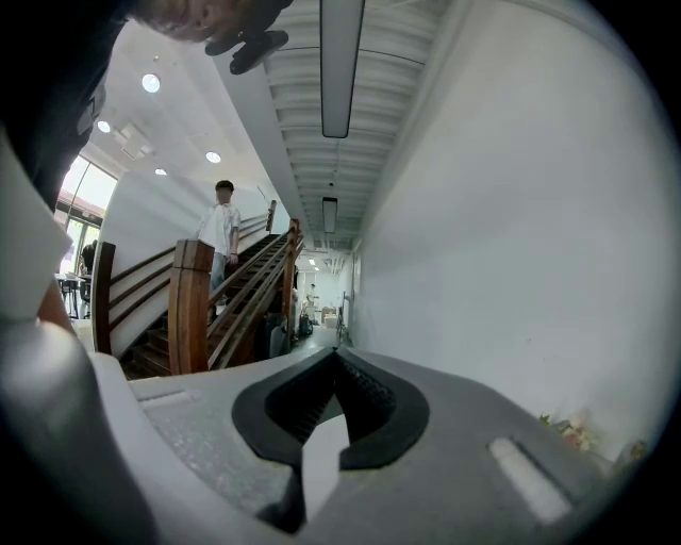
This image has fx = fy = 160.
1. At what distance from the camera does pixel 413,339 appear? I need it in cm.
87 centimeters.
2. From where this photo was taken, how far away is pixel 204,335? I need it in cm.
78 centimeters.
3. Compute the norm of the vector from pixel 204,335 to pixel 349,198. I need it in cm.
249 centimeters.
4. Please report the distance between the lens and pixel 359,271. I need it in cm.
300 centimeters.
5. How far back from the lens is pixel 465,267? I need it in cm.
52 centimeters.
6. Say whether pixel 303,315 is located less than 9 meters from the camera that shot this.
Yes.
